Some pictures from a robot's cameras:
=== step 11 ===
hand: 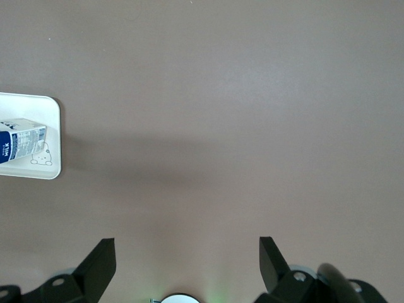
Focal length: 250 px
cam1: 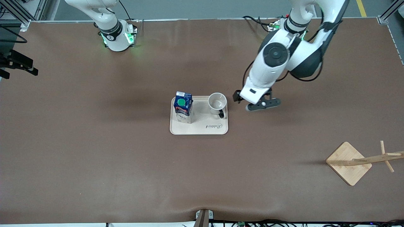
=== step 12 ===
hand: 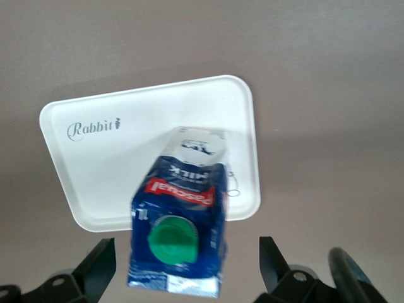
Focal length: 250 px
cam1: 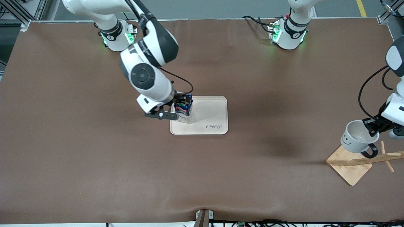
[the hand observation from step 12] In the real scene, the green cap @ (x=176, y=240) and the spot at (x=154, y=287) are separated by 2 in, point to point.
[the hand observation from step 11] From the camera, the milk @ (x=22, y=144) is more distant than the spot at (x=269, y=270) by 17 in.
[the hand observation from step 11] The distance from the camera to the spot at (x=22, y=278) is 29 in.
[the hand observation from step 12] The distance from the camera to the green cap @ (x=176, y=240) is 6 in.
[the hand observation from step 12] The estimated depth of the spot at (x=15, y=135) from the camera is 15 in.
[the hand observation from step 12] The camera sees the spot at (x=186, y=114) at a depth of 13 in.
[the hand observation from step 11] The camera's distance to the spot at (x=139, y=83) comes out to 24 in.
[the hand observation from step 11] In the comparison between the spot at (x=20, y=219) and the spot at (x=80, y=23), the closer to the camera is the spot at (x=80, y=23).
